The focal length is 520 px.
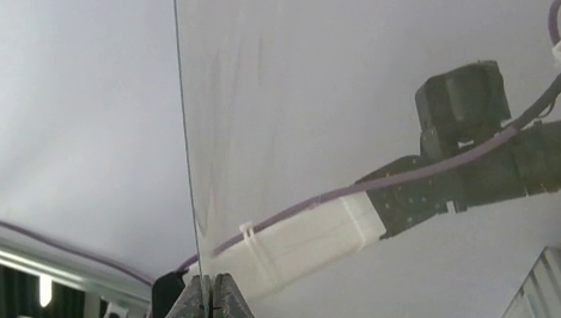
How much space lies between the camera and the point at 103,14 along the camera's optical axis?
26.62 inches

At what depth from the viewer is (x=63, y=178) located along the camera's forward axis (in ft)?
2.607

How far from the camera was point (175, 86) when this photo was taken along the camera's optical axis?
2.290ft

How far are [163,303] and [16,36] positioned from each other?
49.2 cm

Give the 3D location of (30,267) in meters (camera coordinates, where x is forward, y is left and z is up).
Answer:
(0.852, 0.438, -0.188)

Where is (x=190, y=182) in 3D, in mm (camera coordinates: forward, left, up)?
(778, 137, -36)

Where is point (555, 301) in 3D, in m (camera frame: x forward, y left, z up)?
(0.635, -0.327, -0.172)

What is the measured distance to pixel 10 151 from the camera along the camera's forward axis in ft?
2.607

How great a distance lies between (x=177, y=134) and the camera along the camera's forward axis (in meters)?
0.726

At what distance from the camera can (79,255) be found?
0.853m

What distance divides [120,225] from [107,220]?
23mm

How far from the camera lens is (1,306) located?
3179 mm

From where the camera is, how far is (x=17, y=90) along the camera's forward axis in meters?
0.747

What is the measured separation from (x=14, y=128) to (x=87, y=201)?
159mm

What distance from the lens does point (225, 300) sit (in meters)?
0.113

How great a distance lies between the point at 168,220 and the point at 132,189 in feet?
0.240
